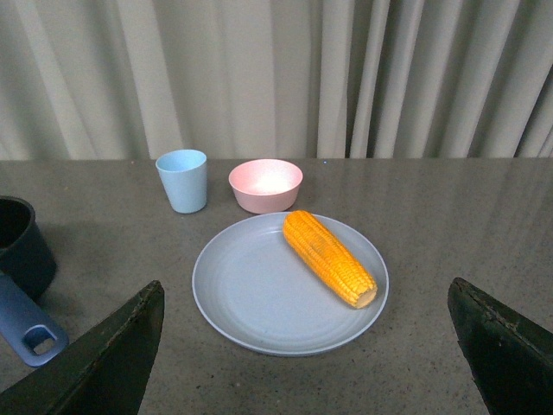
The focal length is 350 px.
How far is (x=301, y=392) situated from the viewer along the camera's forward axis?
0.31 metres

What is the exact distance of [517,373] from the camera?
0.245ft

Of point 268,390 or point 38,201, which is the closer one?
point 268,390

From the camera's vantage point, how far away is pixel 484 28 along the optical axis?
1.928ft

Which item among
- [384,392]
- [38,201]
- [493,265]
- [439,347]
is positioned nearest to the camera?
[384,392]

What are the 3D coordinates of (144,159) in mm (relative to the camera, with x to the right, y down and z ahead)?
(-287, -113, 746)

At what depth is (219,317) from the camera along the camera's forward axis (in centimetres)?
36.9

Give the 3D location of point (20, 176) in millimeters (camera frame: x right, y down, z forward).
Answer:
(-512, -69, 681)

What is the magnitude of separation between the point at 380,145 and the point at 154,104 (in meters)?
0.46

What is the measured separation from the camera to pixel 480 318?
85mm

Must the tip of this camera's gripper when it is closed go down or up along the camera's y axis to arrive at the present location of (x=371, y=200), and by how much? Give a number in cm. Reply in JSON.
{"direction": "up", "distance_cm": 4.2}

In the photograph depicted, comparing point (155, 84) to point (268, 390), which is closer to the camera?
point (268, 390)

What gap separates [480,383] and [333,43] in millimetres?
598

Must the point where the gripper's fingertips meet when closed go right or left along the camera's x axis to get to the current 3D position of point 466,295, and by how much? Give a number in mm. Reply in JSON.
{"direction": "right", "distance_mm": 43}

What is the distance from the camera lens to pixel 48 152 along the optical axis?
77.1cm

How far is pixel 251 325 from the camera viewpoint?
0.37 m

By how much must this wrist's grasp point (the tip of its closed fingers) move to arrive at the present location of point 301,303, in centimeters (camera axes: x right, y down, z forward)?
(2.0, 8.3, 29.3)

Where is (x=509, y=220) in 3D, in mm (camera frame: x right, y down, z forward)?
(366, 15, 536)

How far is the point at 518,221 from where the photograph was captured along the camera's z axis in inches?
21.01

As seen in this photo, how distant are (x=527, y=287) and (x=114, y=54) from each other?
764mm

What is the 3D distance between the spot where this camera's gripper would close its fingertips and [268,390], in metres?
0.26

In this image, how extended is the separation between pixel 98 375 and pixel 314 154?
2.314ft

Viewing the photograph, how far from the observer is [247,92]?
2.110 feet

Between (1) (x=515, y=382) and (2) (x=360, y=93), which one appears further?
(2) (x=360, y=93)

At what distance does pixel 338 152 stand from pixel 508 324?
66.0 centimetres

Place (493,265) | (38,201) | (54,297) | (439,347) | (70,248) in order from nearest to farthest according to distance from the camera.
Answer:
(439,347) < (54,297) < (493,265) < (70,248) < (38,201)

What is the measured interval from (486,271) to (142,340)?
0.47m
